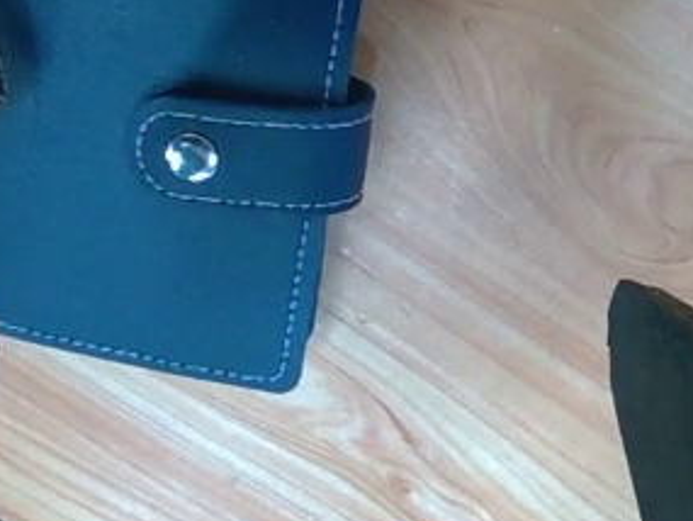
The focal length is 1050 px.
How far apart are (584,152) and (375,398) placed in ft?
0.241

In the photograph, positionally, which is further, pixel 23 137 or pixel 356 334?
pixel 356 334

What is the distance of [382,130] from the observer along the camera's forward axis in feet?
0.676

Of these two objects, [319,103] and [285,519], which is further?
[285,519]

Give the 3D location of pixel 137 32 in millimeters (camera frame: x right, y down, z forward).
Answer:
(-37, -41, 182)

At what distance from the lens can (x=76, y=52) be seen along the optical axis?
18.5 cm

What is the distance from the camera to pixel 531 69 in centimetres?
19.8

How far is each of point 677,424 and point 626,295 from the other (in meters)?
0.024

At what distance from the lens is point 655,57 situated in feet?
0.638

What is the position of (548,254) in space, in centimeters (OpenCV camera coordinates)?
(4.1, -0.2, 21.7)

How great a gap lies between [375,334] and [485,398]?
0.095 ft

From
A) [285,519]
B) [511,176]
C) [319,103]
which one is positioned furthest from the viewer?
[285,519]

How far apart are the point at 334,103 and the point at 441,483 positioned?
0.105m

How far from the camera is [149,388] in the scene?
0.242 meters

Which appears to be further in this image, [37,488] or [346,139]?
[37,488]

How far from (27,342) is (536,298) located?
0.107m

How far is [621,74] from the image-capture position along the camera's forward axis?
197mm

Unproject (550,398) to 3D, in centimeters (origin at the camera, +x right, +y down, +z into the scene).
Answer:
(4.5, 3.0, 23.5)

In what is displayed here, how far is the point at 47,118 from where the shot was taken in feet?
0.633

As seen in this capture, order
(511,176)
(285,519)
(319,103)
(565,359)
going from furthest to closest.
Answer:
(285,519) > (565,359) > (511,176) > (319,103)

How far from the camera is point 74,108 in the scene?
191 mm

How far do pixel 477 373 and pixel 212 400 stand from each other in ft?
0.200

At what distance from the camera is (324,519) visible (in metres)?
0.258
